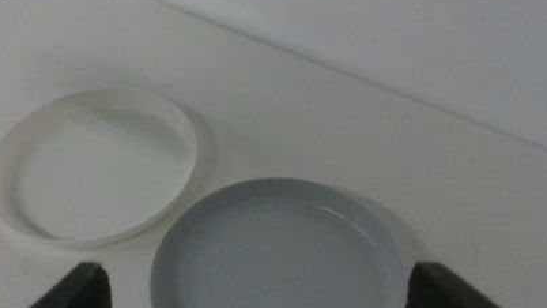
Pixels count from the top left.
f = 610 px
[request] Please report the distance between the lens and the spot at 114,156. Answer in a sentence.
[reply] Relative to the camera, the spot at 114,156 sits at a depth of 55.1 centimetres.
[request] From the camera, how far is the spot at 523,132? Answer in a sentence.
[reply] The z-distance from the camera to the spot at 523,132 is 58.1 centimetres.
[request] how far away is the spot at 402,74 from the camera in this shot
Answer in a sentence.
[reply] The depth of the spot at 402,74 is 61.4 centimetres.
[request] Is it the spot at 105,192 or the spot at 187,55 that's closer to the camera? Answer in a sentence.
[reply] Of the two, the spot at 105,192 and the spot at 187,55, the one nearest the camera is the spot at 105,192.
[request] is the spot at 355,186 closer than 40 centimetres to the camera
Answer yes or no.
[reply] no
